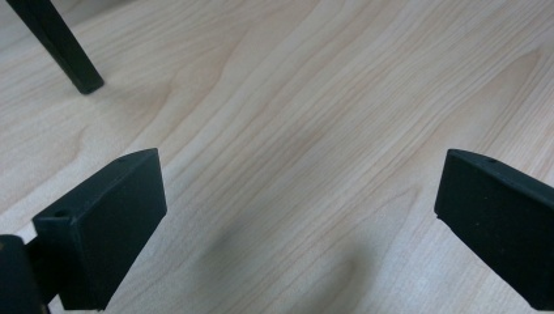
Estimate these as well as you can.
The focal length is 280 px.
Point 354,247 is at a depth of 11.0 centimetres.
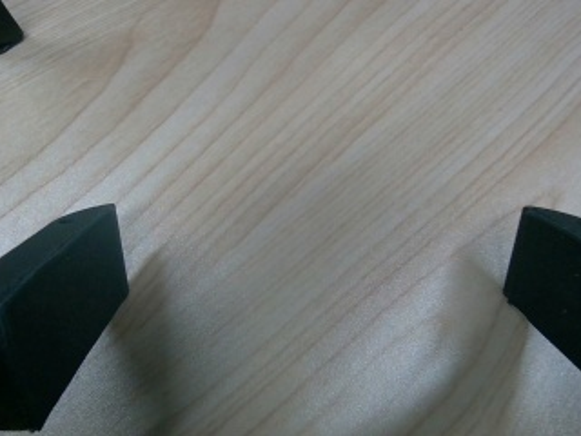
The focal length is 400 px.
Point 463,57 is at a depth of 15.2 centimetres.
